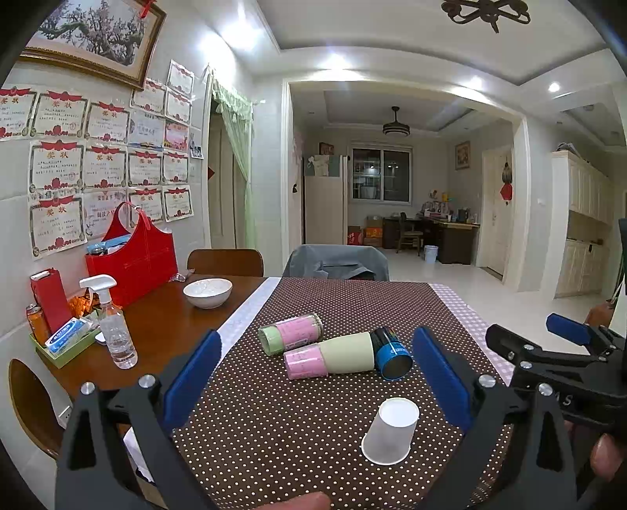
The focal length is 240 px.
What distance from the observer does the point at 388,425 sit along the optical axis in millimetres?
226

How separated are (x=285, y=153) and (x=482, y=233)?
3387mm

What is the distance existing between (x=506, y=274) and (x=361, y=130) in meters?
3.961

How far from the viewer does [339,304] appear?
2.436 feet

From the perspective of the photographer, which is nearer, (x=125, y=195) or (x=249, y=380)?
(x=249, y=380)

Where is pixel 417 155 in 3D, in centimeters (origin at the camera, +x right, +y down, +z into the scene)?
(226.3, -237.0, 462.1)

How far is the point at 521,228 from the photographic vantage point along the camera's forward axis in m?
2.291

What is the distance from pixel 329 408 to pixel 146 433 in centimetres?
36.5

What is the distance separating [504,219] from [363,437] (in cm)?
409.1

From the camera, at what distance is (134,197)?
2.866 feet

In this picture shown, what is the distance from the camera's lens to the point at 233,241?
250.2 cm

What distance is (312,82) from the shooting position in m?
2.146

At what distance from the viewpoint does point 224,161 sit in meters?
2.247

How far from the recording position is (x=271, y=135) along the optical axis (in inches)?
90.87

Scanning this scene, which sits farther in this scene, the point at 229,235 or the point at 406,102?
the point at 406,102

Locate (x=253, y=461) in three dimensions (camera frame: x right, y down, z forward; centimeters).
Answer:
(-8.4, 27.0, 23.6)

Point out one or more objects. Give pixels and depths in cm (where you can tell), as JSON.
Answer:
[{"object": "white paper cup", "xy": [390, 430], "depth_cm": 22.4}, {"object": "white bowl", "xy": [208, 292]}, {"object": "wooden table", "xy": [165, 326], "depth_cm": 57.1}, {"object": "pink-and-green cup", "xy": [292, 334], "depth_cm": 49.3}, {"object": "brown dotted tablecloth", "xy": [274, 432], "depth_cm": 29.5}, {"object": "blue can", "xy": [392, 353], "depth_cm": 40.2}]

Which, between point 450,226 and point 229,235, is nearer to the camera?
point 229,235
